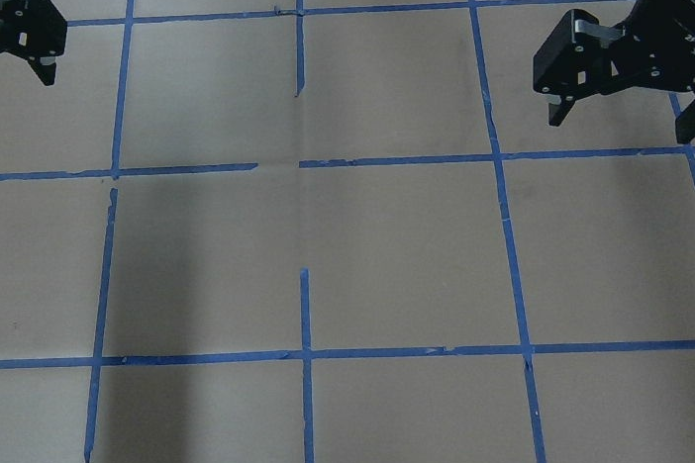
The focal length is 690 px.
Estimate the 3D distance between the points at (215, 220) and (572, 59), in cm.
51.6
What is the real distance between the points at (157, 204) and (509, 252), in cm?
43.4
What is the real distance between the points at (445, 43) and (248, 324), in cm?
46.3
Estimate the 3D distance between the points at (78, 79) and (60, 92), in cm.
3.0
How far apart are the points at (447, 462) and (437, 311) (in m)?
0.161
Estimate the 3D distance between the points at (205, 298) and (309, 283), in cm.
12.4
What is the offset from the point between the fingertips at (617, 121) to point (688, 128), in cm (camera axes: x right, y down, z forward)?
4.1, 0.7, -2.0
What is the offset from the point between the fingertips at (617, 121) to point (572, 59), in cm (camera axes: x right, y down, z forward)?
-6.4, -3.3, -7.4
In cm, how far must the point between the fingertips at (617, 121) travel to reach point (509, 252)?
33.6
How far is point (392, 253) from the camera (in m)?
0.828
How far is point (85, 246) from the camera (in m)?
0.857
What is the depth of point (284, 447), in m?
0.743
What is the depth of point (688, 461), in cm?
72.0
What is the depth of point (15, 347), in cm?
80.5
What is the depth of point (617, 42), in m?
0.425
